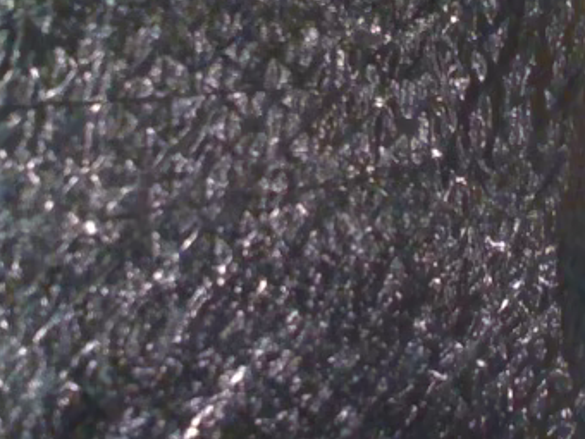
Does the point at [331, 38] sit beyond the 40 centimetres mark from the camera?
=> No.
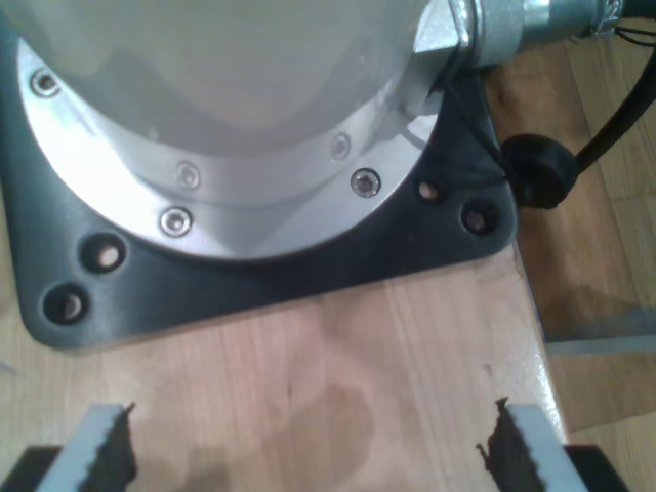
Does the black base plate @ [268, 271] sit beyond the 20 centimetres mark from the camera?
=> No.
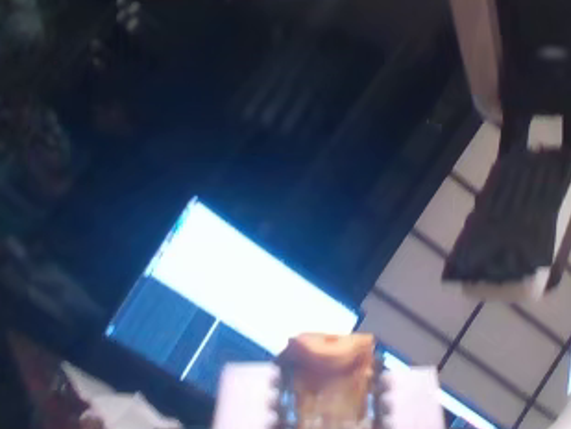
Does the point at [218, 333] sit beyond the 110 centimetres mark from the camera?
=> Yes.
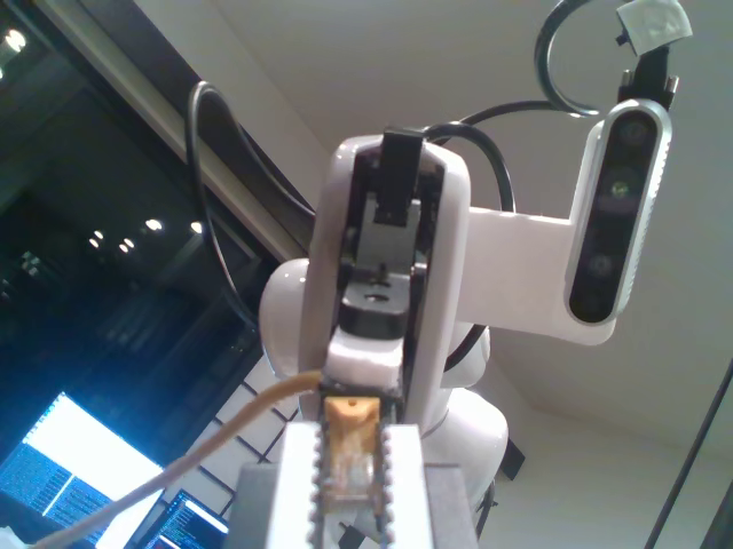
Does the point at [16, 125] sit beyond the 160 centimetres mark from the camera?
=> Yes.
